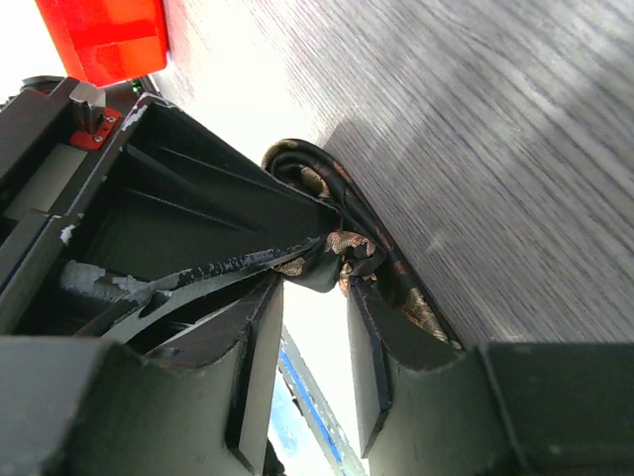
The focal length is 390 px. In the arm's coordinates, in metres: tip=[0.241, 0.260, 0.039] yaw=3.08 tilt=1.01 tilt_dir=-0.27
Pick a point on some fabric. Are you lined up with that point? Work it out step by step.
Fabric: pixel (360, 252)
Where the gripper would land if it went straight down: (332, 274)
Error right in the image ≈ 0.008 m
Error up in the image ≈ 0.015 m
Image right, in the arm's axes = (cos(yaw), sin(yaw)) = (cos(3.08), sin(3.08)) = (-0.998, 0.062)
Image up, in the arm's axes = (-sin(yaw), cos(yaw)) = (-0.062, -0.998)
Move = error right × image right + error up × image up = 0.008 × (-0.998, 0.062) + 0.015 × (-0.062, -0.998) = (-0.009, -0.014) m
New position = tip + move = (0.241, 0.260) + (-0.009, -0.014) = (0.232, 0.246) m
Length of the move = √((-0.009)² + (-0.014)²) = 0.017 m
Lined up (within 0.02 m)? 0.017 < 0.02, so yes
